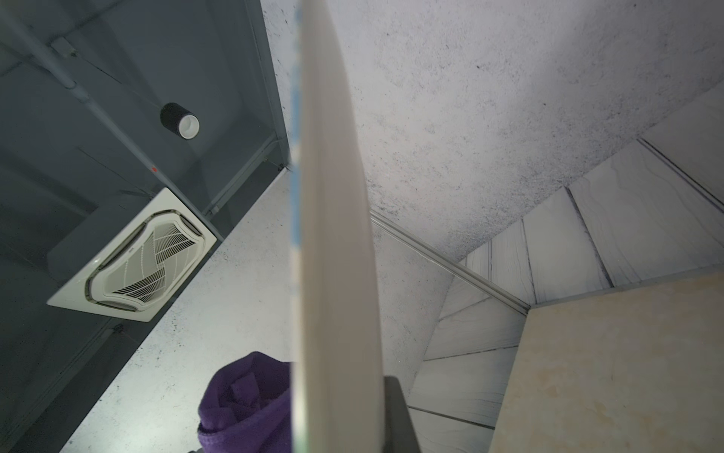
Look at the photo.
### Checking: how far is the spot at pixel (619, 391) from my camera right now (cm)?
44.4 centimetres

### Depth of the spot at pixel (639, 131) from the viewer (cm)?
35.7 centimetres

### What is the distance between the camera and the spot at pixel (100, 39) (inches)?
57.9 inches

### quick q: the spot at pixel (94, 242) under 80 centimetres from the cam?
no

